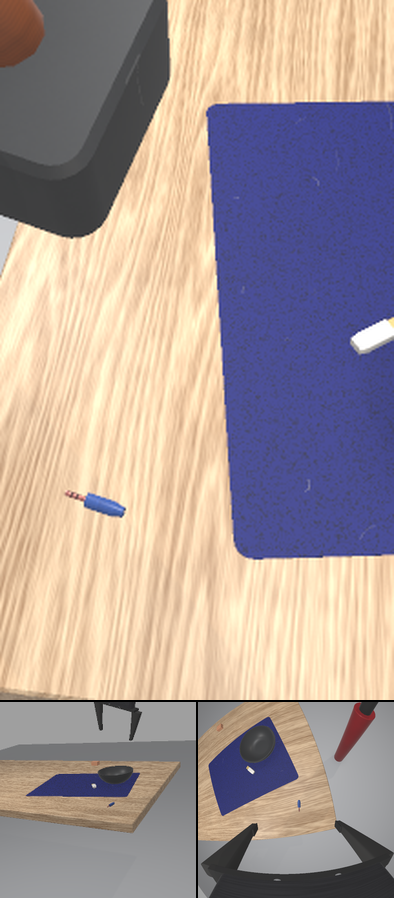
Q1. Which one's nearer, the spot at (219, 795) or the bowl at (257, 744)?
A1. the bowl at (257, 744)

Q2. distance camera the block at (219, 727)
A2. ~38.5 centimeters

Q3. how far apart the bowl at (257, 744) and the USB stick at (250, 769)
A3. ~10.5 centimeters

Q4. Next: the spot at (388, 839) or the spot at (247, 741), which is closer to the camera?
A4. the spot at (247, 741)

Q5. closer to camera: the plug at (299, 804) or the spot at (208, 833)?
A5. the plug at (299, 804)

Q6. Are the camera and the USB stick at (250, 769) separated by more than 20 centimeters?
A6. yes

